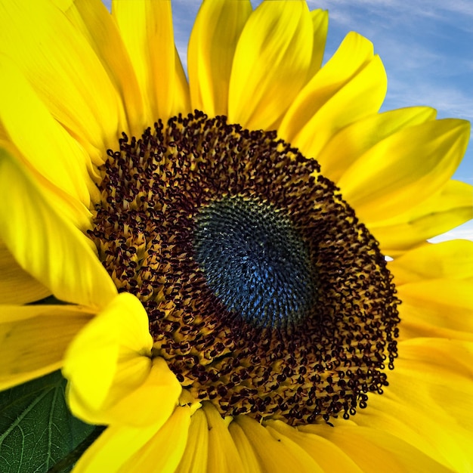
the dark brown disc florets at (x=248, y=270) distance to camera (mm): 329
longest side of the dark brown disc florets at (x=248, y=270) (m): 0.115
